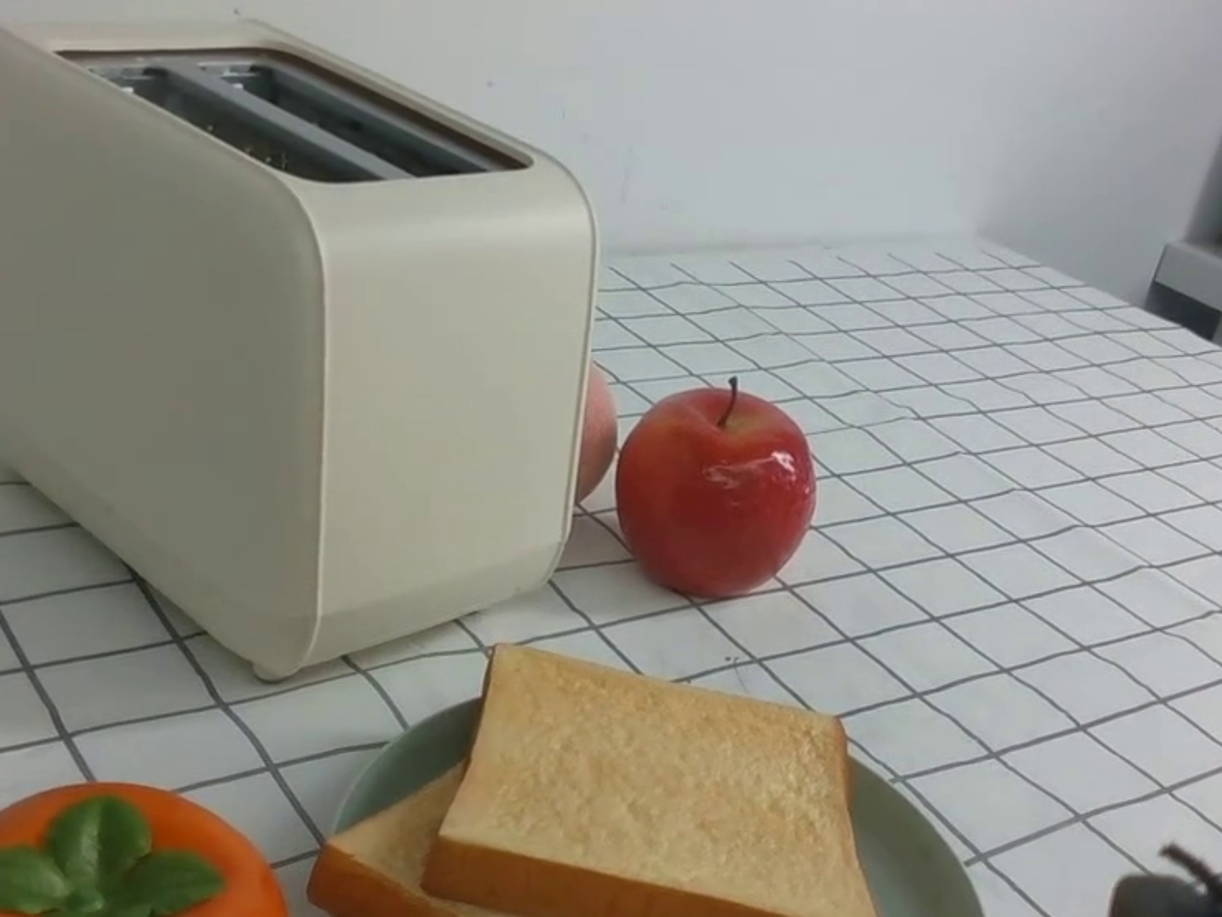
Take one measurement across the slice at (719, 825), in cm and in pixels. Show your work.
Real span ≈ 10.8 cm
Opposite edges: (465, 766), (858, 858)
Span in the image = √((858 - 465)² + (858 - 766)²) = 404 px
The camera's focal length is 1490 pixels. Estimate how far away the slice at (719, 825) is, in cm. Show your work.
Distance = focal length · real span / span in the image = 1490 · 10.8 / 404 = 39.8 cm
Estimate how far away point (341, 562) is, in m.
0.450
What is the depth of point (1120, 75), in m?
1.118
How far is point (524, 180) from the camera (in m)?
0.458
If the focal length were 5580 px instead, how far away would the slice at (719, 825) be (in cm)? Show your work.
Distance = focal length · real span / span in the image = 5580 · 10.8 / 404 = 149.2 cm
